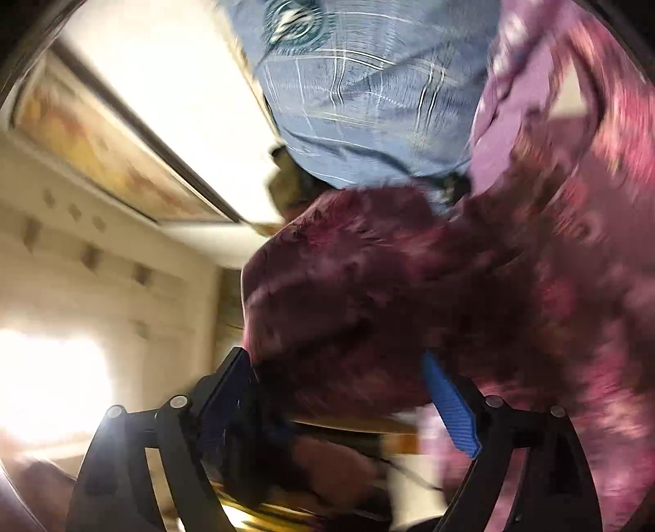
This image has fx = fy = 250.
Between the point at <153, 287> and the point at <237, 126>, which is nearer the lens?
Answer: point at <237, 126>
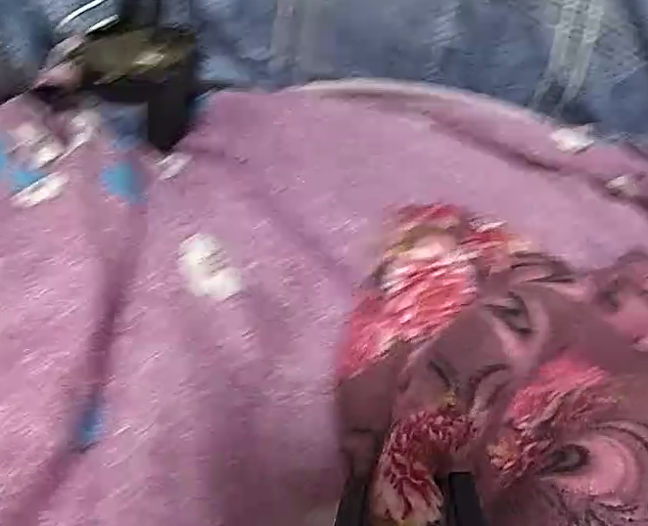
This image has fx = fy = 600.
Between the point at <20, 460> and the point at <324, 248>, which is nearer the lens?
Answer: point at <20, 460>
